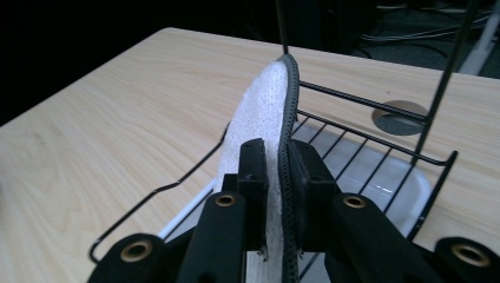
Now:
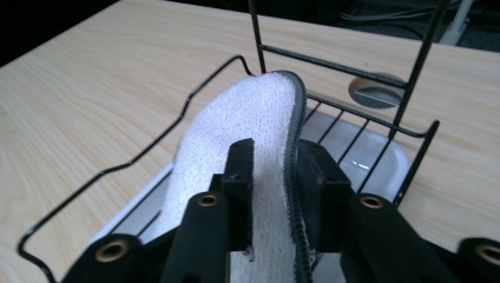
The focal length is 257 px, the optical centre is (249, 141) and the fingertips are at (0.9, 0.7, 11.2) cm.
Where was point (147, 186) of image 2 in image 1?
[189, 205]
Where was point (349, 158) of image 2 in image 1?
[373, 183]
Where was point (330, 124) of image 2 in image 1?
[356, 150]
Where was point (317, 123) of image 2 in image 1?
[343, 149]
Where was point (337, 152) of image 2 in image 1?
[363, 177]
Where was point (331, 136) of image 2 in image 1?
[357, 162]
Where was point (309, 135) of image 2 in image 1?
[335, 159]
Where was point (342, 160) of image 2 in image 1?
[367, 185]
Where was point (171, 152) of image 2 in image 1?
[210, 174]
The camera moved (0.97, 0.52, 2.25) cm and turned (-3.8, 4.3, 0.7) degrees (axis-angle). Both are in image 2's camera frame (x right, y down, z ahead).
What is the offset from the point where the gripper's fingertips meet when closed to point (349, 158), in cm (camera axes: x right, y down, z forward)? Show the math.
Match in image 1: (373, 183)
Lens distortion: small
With the camera's turn undone = (373, 183) rotated by (3.8, -4.3, -0.7) degrees = (349, 163)
Disparity in y = 163 - 158 = 5 px, too small to triangulate
Depth ≈ 17.1 cm
Right of the camera = (x - centre x) × depth / focal length = (349 - 249) × 17.1 / 257 = 6.7 cm
Down from the camera = (y - centre y) × depth / focal length = (158 - 141) × 17.1 / 257 = 1.1 cm
From the fingertips = (right, down, depth) - fingertips = (6.7, 1.1, 17.1) - (0.9, 0.7, 11.2) = (5.8, 0.4, 5.9) cm
Between the fingers? no
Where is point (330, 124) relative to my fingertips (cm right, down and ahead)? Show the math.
Match in image 1: (356, 150)
Lens distortion: small
With the camera's turn undone = (356, 150) rotated by (3.8, -4.3, -0.7) degrees = (334, 132)
Disparity in y = 132 - 124 = 8 px, too small to triangulate
Depth ≈ 18.5 cm
Right of the camera = (x - centre x) × depth / focal length = (330 - 249) × 18.5 / 257 = 5.8 cm
Down from the camera = (y - centre y) × depth / focal length = (124 - 141) × 18.5 / 257 = -1.2 cm
From the fingertips = (right, down, depth) - fingertips = (5.8, -1.2, 18.5) - (0.9, 0.7, 11.2) = (4.9, -1.9, 7.3) cm
Between the fingers? no
